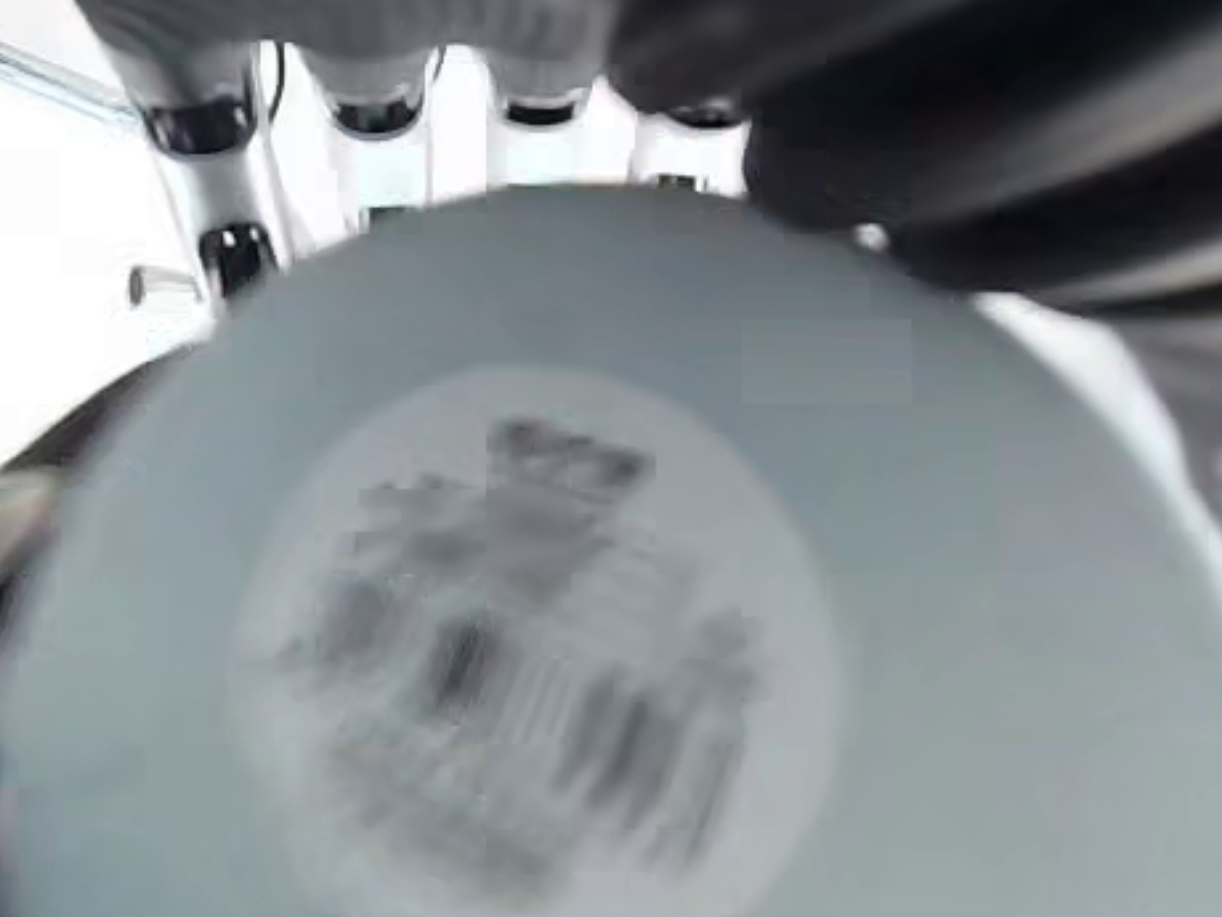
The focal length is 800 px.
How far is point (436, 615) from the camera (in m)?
0.06
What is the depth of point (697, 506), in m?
0.06
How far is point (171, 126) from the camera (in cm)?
11.4
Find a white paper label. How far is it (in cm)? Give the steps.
Location: (535, 673)
Opposite edges: (265, 794), (811, 564)
Size in pixels = sqrt((811 - 265)^2 + (794 - 564)^2) = 592 px
Real size ≈ 4.3 cm
Depth = focal length * real size / size in pixels = 800 * 4.3 / 592 = 5.8 cm
